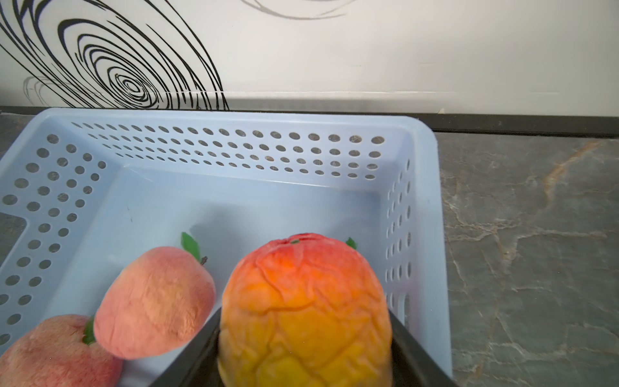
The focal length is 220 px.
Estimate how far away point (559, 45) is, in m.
0.180
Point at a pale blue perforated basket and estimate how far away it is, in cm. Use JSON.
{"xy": [112, 179], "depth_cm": 25.7}
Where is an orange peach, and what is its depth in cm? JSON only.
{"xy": [306, 325], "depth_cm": 6.1}
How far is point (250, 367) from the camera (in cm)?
6.0
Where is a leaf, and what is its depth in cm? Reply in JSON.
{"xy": [87, 337], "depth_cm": 16.0}
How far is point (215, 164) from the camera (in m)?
0.221
